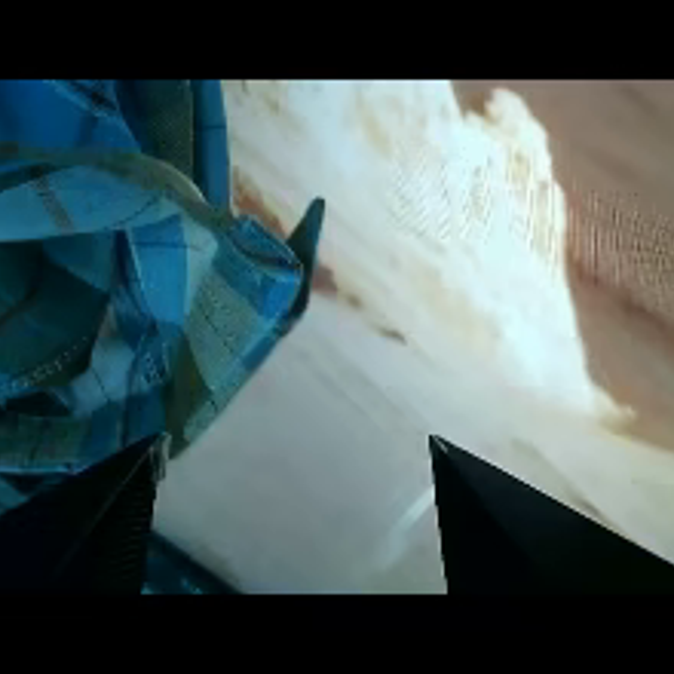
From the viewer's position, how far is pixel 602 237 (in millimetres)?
204

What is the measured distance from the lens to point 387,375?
249 mm

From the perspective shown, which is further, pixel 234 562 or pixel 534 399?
pixel 234 562

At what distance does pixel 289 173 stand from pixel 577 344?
0.367 ft

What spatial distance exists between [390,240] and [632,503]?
0.111 meters

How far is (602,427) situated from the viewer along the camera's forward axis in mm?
215

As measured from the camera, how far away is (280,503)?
0.289m

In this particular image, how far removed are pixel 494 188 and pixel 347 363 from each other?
80mm

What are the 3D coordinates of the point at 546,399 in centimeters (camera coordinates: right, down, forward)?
(6.5, 2.0, 22.2)

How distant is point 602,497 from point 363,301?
9.9 cm

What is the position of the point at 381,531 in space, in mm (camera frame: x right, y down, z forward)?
(17, 74, 266)

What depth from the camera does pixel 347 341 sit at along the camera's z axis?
254 millimetres

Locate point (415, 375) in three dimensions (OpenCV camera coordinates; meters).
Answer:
(0.027, 0.013, 0.244)

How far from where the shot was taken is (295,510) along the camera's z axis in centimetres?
28.6

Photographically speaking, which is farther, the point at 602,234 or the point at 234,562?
the point at 234,562

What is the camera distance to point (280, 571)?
0.298 meters

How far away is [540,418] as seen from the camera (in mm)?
224

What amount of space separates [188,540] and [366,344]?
14.4cm

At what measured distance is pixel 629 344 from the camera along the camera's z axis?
0.206m

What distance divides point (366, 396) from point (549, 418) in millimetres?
65
